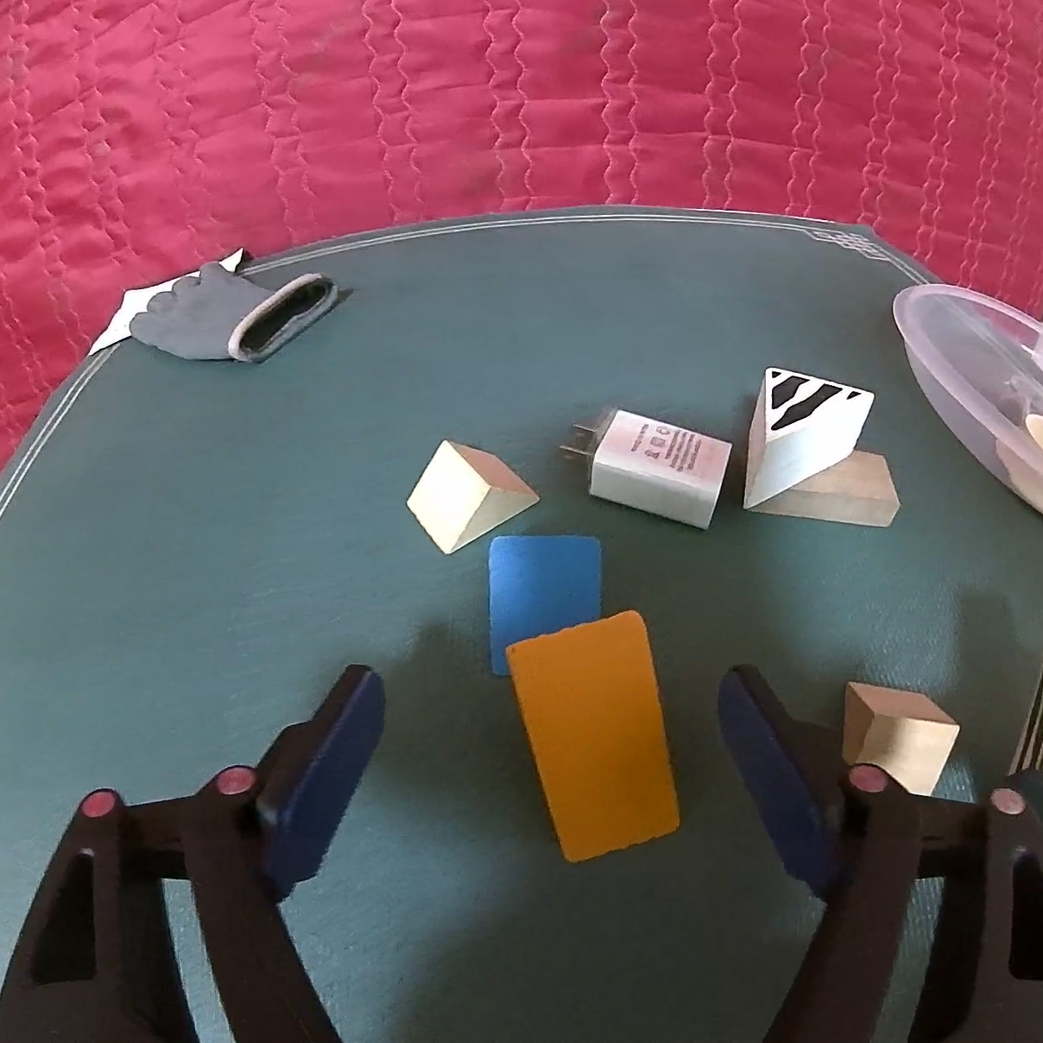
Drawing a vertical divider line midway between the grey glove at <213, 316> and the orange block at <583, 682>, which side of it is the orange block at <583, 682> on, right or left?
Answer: right
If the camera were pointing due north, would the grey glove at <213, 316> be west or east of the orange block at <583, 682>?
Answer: west
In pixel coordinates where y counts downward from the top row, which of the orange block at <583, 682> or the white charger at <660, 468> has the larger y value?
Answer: the orange block
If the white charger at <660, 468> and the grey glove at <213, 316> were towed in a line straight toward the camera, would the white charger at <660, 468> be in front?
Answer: yes
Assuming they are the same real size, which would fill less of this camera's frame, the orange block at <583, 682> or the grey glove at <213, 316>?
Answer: the grey glove
